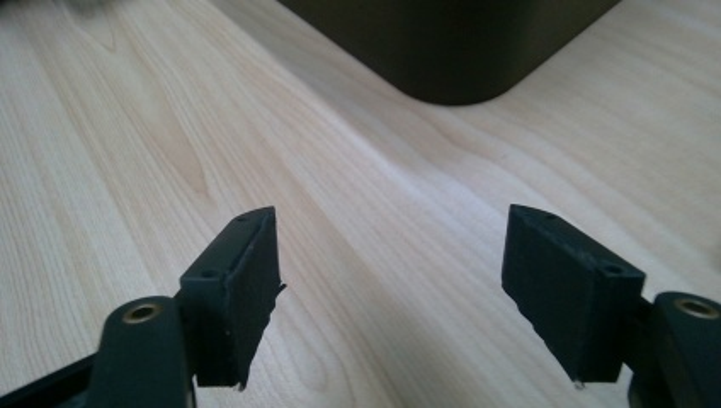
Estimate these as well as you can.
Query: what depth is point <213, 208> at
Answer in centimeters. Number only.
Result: 17.4
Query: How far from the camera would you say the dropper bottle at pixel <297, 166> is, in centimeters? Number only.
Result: Can't see any dropper bottle.
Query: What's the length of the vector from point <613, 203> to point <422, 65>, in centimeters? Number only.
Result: 10.2
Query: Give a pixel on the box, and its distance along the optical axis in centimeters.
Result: <451, 51>, 15.9 cm
